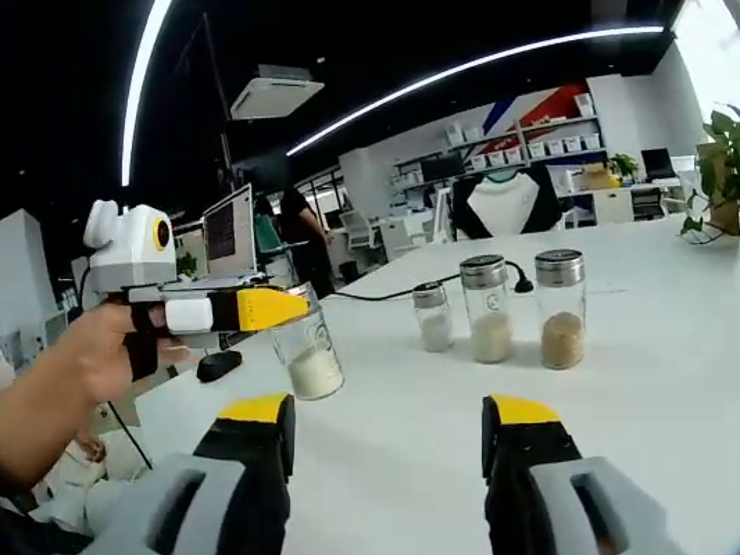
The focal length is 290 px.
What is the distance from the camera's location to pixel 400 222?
3449 mm

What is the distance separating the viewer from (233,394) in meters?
0.391

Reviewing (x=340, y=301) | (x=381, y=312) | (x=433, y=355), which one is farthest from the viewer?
(x=340, y=301)

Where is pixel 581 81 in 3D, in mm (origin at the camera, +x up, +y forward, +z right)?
(3243, 3049, 3443)

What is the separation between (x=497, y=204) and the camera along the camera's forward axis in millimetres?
1117

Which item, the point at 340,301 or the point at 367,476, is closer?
the point at 367,476

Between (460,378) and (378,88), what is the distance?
452.4cm

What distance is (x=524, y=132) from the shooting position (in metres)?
4.023

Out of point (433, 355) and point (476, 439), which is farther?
point (433, 355)

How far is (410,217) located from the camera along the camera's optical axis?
3575 millimetres

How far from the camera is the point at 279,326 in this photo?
0.198 m

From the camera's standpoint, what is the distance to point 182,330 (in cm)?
16.0

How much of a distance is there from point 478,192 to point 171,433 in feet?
4.259

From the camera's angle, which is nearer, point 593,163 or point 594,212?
point 594,212

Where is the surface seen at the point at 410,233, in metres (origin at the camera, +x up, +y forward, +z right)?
(0.524, 3.459, 0.480)

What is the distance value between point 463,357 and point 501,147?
204.78 inches

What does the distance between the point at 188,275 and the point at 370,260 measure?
2.499 meters

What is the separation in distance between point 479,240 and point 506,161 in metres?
4.212

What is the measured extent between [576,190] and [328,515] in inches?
118.26

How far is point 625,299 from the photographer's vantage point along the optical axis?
0.326 metres

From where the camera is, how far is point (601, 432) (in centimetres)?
15.8

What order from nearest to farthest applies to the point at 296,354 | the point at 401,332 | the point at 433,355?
the point at 296,354
the point at 433,355
the point at 401,332

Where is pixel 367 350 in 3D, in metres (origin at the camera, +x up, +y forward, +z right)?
(-0.115, 0.453, -0.005)
